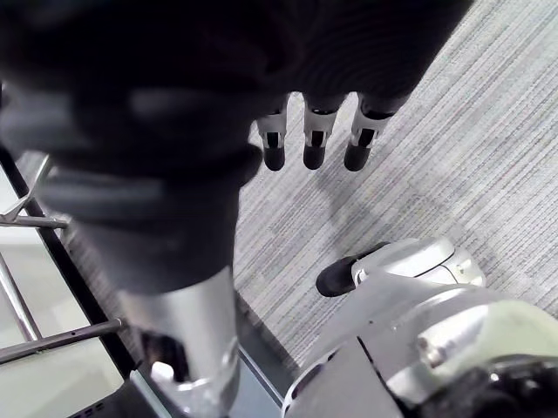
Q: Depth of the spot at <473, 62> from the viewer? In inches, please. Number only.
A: 21.3
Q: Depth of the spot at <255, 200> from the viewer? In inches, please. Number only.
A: 26.0
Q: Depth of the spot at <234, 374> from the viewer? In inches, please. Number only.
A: 4.0
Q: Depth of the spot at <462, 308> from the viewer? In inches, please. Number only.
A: 5.4
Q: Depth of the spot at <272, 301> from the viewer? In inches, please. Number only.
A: 24.8
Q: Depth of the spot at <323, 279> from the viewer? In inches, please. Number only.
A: 22.3
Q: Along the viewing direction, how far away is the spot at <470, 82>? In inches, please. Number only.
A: 21.3
